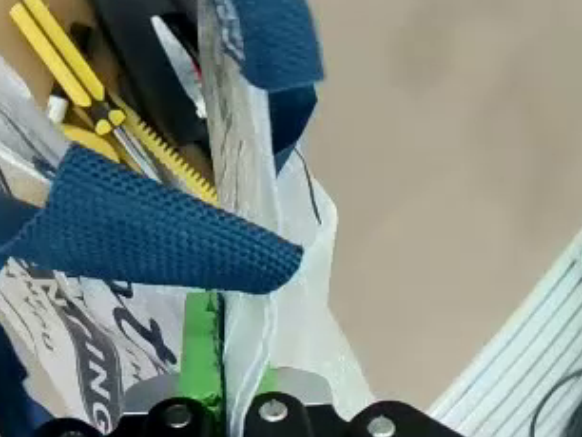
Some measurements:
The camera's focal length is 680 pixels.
What is the distance between the camera and the spot at (518, 352) in mm?
703 mm
Depth reading at the spot at (398, 82) in mm?
432 mm
checking depth order, the spot at (115, 270) or the spot at (396, 318) nearer the camera?
the spot at (115, 270)
Is the spot at (487, 118) less than 300 mm out from the lens? Answer yes or no.
no
What distance separates the spot at (487, 118) from the spot at (115, 270) in mm?
393 mm
How far off is the spot at (398, 82) from the spot at (466, 333) in mm?
196 mm
I want to know how far the spot at (466, 333) is from the camera. Answer in mm.
497 mm
